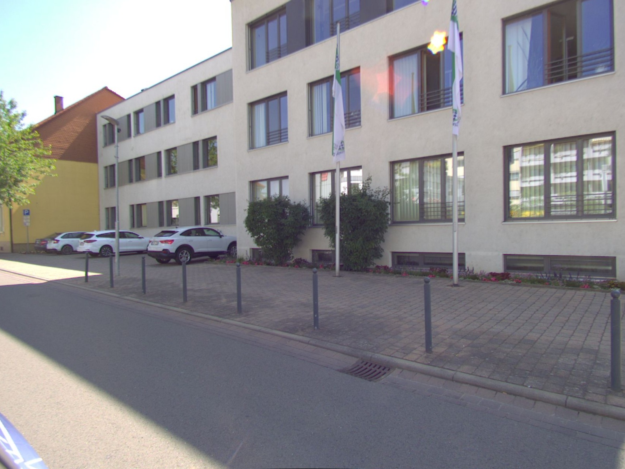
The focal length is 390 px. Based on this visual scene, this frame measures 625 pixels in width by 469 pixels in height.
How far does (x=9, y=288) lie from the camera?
36.3 feet

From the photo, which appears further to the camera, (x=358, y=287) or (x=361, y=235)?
(x=361, y=235)

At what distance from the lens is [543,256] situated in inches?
384

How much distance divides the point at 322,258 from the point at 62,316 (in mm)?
9802

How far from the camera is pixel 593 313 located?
20.6 feet

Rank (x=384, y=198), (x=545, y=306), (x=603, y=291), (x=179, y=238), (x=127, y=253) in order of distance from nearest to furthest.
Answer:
(x=545, y=306) → (x=603, y=291) → (x=384, y=198) → (x=179, y=238) → (x=127, y=253)

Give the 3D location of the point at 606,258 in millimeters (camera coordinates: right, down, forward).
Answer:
(6793, 529, 9010)

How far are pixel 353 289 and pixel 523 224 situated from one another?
15.5ft

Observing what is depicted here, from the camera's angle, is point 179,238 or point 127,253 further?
point 127,253

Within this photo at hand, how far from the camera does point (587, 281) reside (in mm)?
8380

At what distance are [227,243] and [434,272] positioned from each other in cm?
1039

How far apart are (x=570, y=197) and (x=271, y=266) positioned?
9.20 meters

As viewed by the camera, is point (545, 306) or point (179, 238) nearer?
point (545, 306)

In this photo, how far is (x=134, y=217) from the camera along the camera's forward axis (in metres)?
28.5

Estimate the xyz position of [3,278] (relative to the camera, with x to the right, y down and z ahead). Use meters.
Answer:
(-11.31, 1.55, 14.24)

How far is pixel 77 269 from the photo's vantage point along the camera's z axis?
16352 mm

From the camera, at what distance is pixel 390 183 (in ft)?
40.7

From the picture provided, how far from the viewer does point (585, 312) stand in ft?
20.7

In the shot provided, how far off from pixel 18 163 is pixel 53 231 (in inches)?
300

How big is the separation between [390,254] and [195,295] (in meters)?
6.26

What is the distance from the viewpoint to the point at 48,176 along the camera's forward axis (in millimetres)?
29641

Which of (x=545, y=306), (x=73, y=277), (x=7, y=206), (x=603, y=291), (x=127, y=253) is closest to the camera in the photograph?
(x=545, y=306)

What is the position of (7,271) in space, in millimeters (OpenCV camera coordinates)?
(-12751, 1481, 16260)
